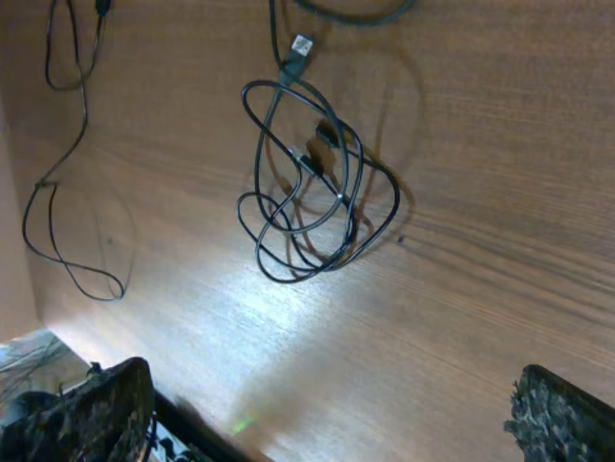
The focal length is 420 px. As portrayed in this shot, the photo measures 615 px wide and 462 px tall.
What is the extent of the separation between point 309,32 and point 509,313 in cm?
24.2

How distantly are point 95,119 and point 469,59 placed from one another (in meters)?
0.48

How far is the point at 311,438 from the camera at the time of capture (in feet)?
1.33

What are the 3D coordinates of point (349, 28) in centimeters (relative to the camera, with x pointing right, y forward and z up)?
(2.9, 28.6, 14.0)

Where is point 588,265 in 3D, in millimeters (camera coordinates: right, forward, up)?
(158, 220, -19)

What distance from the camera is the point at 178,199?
1.520 ft

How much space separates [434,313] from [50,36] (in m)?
0.60

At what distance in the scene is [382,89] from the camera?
28.0 centimetres

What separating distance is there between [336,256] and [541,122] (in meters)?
0.17

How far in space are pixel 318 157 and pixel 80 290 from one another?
547mm

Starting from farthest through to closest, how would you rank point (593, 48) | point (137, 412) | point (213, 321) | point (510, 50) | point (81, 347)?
1. point (81, 347)
2. point (213, 321)
3. point (510, 50)
4. point (593, 48)
5. point (137, 412)

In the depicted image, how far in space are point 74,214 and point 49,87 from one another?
0.597 ft

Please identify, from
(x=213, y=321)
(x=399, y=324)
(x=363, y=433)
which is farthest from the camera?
(x=213, y=321)

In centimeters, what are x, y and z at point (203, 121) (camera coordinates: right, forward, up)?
(-10.0, 40.9, 10.6)

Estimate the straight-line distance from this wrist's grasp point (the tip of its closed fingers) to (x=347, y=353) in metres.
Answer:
0.27

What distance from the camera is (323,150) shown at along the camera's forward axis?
1.061ft

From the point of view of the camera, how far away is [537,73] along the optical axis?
218 mm

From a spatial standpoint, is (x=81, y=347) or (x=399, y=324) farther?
(x=81, y=347)

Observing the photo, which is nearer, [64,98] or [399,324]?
[399,324]

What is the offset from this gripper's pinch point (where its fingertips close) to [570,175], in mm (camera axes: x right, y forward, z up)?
(138, 122, 65)

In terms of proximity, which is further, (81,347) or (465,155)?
(81,347)

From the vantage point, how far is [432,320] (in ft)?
0.96

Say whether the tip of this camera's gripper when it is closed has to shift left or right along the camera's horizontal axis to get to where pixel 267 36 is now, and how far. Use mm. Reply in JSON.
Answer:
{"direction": "left", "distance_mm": 39}

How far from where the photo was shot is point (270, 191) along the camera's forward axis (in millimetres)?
370

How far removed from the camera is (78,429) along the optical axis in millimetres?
71

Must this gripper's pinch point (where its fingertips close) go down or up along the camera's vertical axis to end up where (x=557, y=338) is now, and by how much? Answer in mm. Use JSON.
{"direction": "down", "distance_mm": 30}

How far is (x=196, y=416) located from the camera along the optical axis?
54.3 centimetres
